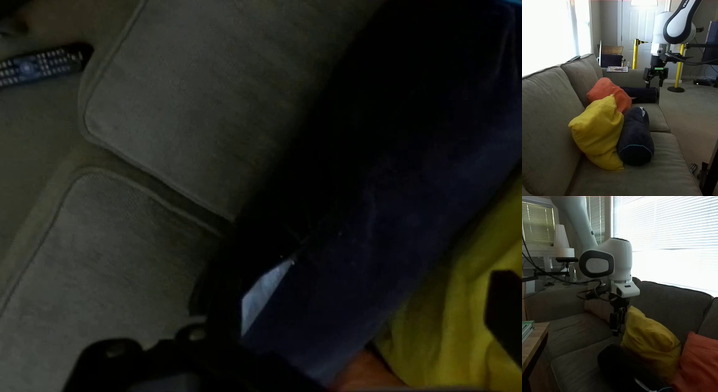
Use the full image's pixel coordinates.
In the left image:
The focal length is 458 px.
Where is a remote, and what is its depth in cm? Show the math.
Pixel: (31, 66)
Opposite edges: (30, 51), (37, 81)
Size in the image = sqrt((37 - 30)^2 + (81 - 51)^2) = 31 px
Actual size: about 5.5 cm
Distance from the camera = focal length * actual size / size in the image = 458 * 5.5 / 31 = 81.3 cm
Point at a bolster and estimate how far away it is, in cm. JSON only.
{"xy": [389, 180], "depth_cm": 37.6}
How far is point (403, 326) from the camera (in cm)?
49.7
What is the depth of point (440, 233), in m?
0.391
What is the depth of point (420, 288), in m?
0.471
